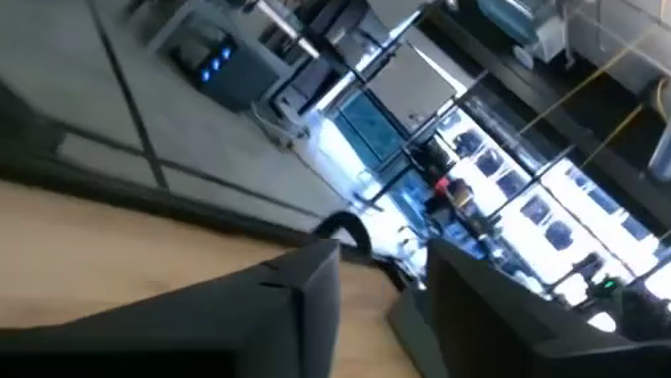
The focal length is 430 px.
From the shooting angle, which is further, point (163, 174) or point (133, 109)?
point (133, 109)

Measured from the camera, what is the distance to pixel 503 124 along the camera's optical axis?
417.8cm

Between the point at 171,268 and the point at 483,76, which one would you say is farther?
the point at 483,76

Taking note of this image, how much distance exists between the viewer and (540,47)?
4.046 meters

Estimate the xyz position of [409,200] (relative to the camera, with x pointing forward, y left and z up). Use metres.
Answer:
(4.379, -0.752, -0.120)

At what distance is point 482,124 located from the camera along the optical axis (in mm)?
4260

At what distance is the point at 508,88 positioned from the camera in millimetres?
4222

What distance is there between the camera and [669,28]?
3047mm

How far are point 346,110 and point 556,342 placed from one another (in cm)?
475.8

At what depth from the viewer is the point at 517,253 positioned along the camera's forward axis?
3.885m

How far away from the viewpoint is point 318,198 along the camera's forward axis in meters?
3.824

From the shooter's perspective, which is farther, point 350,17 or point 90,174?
point 350,17

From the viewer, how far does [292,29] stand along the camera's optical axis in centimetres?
352.3

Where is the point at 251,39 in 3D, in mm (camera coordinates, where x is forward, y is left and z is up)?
(3451, 676, 1206)

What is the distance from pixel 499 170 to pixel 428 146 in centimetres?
71.9

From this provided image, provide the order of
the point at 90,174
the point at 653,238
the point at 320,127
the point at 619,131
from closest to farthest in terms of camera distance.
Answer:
the point at 90,174 → the point at 653,238 → the point at 619,131 → the point at 320,127

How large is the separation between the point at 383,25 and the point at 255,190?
2.312 meters

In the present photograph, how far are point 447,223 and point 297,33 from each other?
2.261 meters

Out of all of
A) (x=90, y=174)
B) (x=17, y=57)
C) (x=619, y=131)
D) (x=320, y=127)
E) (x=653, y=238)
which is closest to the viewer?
(x=90, y=174)

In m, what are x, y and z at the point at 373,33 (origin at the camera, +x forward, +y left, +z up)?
(4.083, -0.363, 1.485)

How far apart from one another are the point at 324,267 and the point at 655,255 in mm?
4256

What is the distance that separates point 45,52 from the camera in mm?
2106

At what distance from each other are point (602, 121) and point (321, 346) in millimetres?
4511
